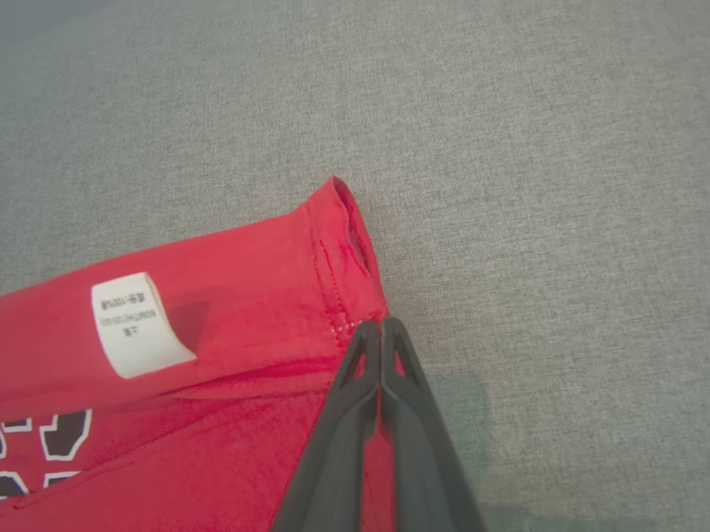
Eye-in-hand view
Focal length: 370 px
Prompt: How far is the spot at pixel (457, 338) located from the spot at pixel (709, 471)?
[1] 15.0 inches
[2] 7.7 inches
[3] 4.0 inches
[4] 2.0 inches
Response: [3]

Prompt: Next, the distance between the spot at pixel (549, 253) and the spot at pixel (121, 112).
[1] 13.6 inches
[2] 28.2 inches
[3] 9.5 inches
[4] 19.6 inches
Response: [3]

Prompt: Along the viewing direction, how far away is the spot at pixel (619, 330)?
[1] 18.9 inches
[2] 36.0 inches
[3] 10.0 inches
[4] 5.3 inches
Response: [4]

Prompt: What's the depth to the spot at pixel (457, 338)?
[1] 1.9 inches
[2] 3.9 inches
[3] 5.6 inches
[4] 2.7 inches
Response: [3]

Prompt: I want to know how far the spot at pixel (709, 471) is from the camera.
[1] 1.5 inches
[2] 4.5 inches
[3] 3.1 inches
[4] 2.1 inches
Response: [2]

Prompt: How far is the spot at pixel (220, 111) from where the picture was taken?
[1] 14.3 inches
[2] 8.0 inches
[3] 25.6 inches
Response: [2]

Prompt: Is the spot at pixel (309, 40) further away from the camera than the spot at pixel (549, 253)?
[1] No
[2] Yes
Response: [2]

